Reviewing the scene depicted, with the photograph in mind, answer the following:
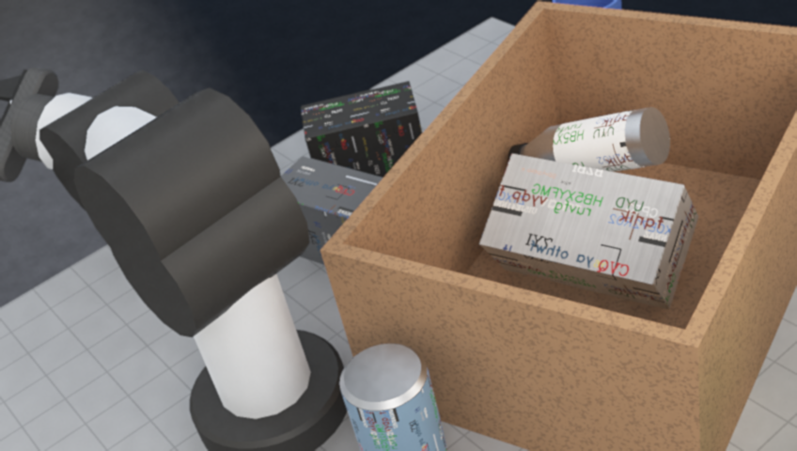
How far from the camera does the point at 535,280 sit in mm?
1014

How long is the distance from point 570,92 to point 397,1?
2.23m

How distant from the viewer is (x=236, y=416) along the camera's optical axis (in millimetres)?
906

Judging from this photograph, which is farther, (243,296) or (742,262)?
(243,296)

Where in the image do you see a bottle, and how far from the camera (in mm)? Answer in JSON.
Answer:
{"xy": [604, 142], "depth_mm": 959}

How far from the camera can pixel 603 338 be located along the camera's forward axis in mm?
732

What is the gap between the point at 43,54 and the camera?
344.9 centimetres

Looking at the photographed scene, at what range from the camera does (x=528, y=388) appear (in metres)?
0.81

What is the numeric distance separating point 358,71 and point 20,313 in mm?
1956

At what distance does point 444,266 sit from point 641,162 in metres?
0.20

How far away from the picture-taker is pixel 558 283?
1005 mm

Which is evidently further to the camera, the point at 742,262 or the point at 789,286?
the point at 789,286

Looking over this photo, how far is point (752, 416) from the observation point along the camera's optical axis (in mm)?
850

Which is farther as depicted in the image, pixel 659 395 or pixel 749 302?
pixel 749 302

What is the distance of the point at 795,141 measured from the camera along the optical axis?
2.735ft

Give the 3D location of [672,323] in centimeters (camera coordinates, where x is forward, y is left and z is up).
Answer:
(93.8, -23.9, -8.6)

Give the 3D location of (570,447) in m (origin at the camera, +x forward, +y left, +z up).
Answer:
(0.834, -0.133, -0.172)

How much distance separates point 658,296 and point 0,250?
82.75 inches
